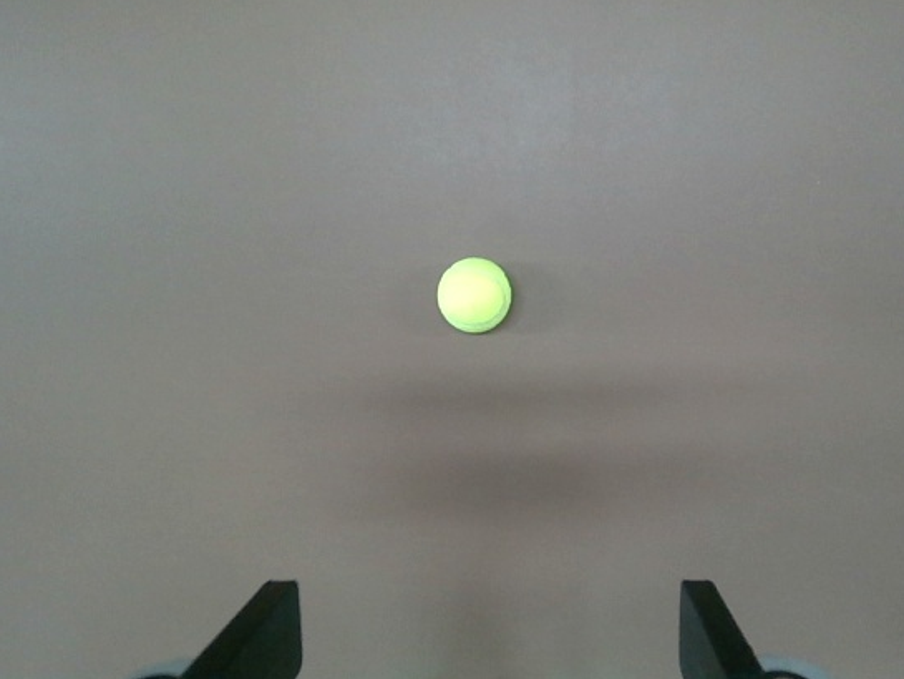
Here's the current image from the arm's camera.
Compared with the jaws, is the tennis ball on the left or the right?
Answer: Left, no doubt.
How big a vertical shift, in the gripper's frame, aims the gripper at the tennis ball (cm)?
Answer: I'd say 7.3 centimetres up.
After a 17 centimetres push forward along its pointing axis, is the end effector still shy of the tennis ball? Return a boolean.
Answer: true
